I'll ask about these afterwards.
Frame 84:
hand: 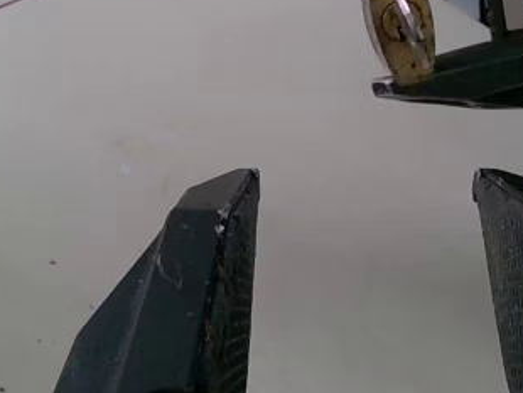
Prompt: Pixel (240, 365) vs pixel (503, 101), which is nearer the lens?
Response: Pixel (240, 365).

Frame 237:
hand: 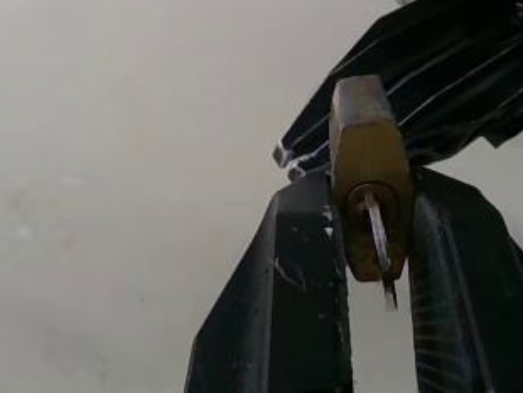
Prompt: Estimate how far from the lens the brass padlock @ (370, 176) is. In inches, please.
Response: About 4 inches.

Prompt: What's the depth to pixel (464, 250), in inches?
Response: About 3 inches.

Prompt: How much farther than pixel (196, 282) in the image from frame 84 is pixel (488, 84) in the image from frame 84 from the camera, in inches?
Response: About 3 inches.

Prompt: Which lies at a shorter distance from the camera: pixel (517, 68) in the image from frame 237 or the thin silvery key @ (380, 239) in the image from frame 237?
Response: The thin silvery key @ (380, 239) in the image from frame 237.

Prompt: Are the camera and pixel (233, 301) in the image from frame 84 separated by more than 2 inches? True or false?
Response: True.

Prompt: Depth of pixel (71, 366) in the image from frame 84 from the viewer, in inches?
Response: About 3 inches.

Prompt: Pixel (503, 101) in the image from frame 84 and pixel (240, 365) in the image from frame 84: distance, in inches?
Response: About 4 inches.

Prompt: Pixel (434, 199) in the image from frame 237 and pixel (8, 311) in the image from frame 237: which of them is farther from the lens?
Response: Pixel (8, 311) in the image from frame 237.

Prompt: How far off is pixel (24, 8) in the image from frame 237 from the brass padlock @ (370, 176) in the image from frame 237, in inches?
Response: About 13 inches.

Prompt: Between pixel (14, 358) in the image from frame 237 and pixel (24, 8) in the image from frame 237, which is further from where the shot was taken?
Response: Pixel (24, 8) in the image from frame 237.

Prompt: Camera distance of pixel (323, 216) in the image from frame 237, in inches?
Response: About 3 inches.

